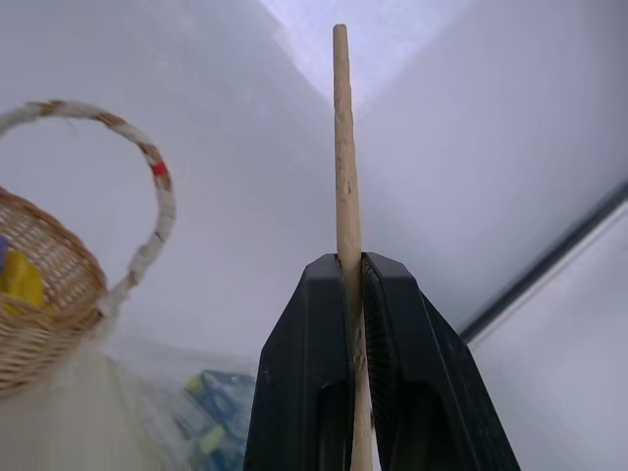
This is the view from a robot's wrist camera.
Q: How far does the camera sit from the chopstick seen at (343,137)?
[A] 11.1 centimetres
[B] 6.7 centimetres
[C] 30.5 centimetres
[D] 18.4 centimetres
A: A
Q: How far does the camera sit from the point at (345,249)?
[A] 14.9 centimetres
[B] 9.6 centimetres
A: B
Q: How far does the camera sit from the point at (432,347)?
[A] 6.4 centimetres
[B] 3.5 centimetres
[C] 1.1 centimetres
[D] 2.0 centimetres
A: A
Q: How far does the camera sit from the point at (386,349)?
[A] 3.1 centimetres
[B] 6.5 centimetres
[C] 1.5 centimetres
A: B
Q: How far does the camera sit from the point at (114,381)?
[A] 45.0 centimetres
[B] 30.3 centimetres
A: A
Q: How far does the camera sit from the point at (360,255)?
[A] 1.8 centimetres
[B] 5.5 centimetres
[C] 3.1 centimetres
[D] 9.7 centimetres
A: D
